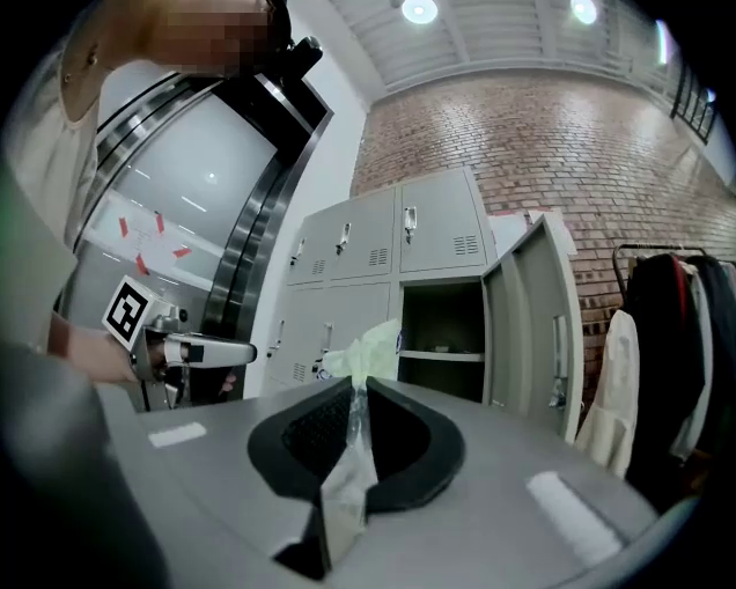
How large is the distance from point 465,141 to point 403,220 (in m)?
1.342

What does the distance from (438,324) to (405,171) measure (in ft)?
4.256

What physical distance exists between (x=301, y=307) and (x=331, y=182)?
1121mm

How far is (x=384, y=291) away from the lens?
0.563 meters

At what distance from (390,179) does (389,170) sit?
0.145 m

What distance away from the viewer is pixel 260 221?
0.848 m

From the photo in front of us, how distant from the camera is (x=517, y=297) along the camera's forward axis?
0.272 meters

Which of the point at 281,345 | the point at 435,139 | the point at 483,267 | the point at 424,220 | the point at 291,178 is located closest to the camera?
the point at 483,267

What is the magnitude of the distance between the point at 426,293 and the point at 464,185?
42.8cm

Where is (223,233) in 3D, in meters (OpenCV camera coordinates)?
(-0.779, -0.330, 0.757)

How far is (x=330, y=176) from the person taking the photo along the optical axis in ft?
4.155

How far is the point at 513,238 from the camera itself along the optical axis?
30.05 inches

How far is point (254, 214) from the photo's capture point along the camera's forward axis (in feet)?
2.931

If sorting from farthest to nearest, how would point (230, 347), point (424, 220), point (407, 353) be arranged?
point (424, 220)
point (407, 353)
point (230, 347)

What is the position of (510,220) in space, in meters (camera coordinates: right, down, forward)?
(0.818, -0.423, 0.790)

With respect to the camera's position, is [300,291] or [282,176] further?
[282,176]

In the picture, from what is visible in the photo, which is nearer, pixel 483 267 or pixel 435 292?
pixel 483 267

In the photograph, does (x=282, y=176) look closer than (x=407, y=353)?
No

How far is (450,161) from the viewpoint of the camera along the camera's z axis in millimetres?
1102

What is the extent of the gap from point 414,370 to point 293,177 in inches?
50.50

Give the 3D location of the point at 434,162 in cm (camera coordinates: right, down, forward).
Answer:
(54.2, -107.5, 117.0)

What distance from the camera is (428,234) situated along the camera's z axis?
54.8 centimetres

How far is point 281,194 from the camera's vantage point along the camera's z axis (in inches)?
33.48
